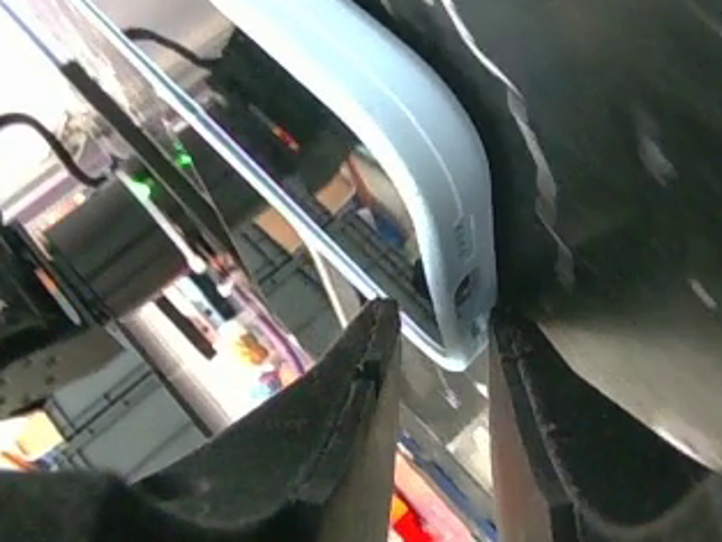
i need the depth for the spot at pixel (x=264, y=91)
approximately 6.1 inches
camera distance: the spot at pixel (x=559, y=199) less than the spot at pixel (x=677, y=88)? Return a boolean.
false
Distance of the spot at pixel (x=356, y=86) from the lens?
approximately 3.9 inches
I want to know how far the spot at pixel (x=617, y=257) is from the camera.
approximately 4.0 inches
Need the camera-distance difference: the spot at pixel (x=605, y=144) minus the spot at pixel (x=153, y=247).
approximately -14.8 inches
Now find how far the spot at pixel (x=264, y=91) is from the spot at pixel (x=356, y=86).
approximately 2.3 inches
